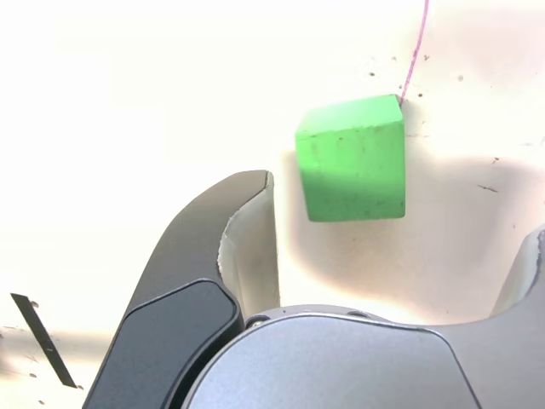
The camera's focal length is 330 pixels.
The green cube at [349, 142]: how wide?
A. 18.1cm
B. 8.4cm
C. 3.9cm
C. 3.9cm
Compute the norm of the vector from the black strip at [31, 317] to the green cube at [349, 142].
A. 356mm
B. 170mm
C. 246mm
A. 356mm
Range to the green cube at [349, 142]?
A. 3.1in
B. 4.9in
B. 4.9in
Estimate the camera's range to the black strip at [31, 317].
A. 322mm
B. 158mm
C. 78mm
A. 322mm
